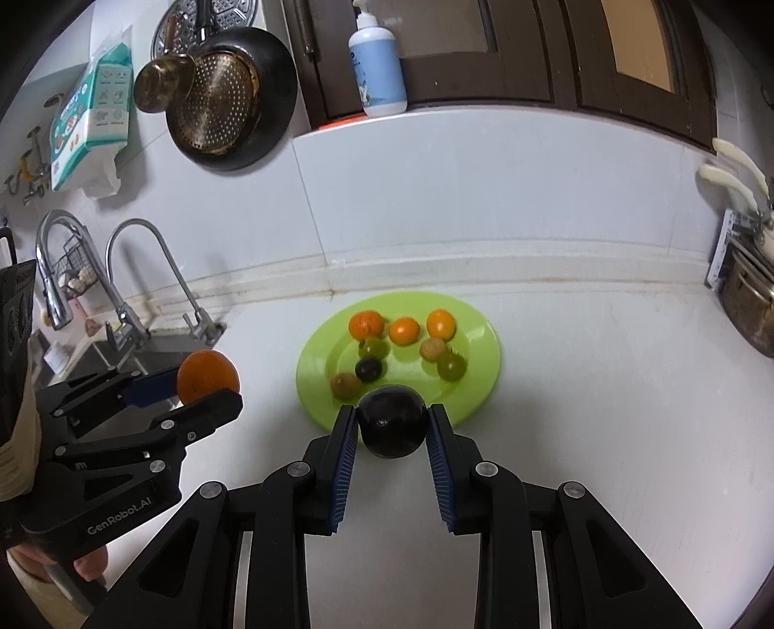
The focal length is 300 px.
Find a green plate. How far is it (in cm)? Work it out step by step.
Pixel: (329, 352)
Opposite edges: (297, 364), (500, 355)
Size in the image = sqrt((500 - 297)**2 + (364 - 355)**2) = 203 px
True size ~ 21.4 cm
Distance = focal length * true size / size in the image = 300 * 21.4 / 203 = 31.6 cm
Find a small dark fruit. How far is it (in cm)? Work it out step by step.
Pixel: (391, 413)
Opposite edges: (360, 430), (428, 412)
Size in the image = sqrt((428 - 360)**2 + (430 - 412)**2) = 70 px
True size ~ 2.7 cm
Distance = focal length * true size / size in the image = 300 * 2.7 / 70 = 11.6 cm
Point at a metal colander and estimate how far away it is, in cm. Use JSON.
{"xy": [218, 110], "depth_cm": 24.6}
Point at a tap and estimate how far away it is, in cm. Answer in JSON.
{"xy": [205, 330], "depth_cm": 42.7}
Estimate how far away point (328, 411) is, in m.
0.269
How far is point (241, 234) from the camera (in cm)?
41.7
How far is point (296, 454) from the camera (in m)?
0.251
